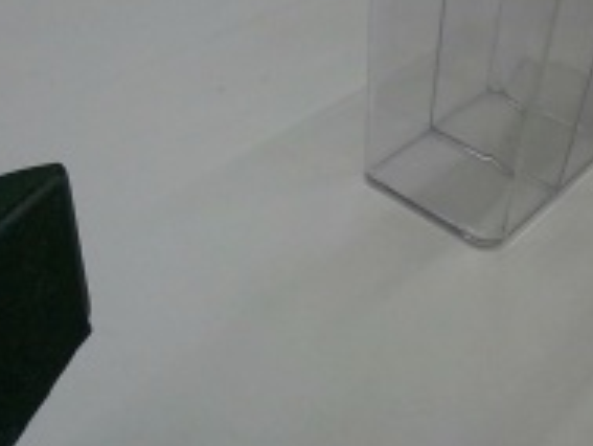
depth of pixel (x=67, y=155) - 10.9 inches
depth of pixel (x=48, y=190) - 3.1 inches
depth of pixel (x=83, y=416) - 7.4 inches
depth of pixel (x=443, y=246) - 9.0 inches
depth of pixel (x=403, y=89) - 8.5 inches
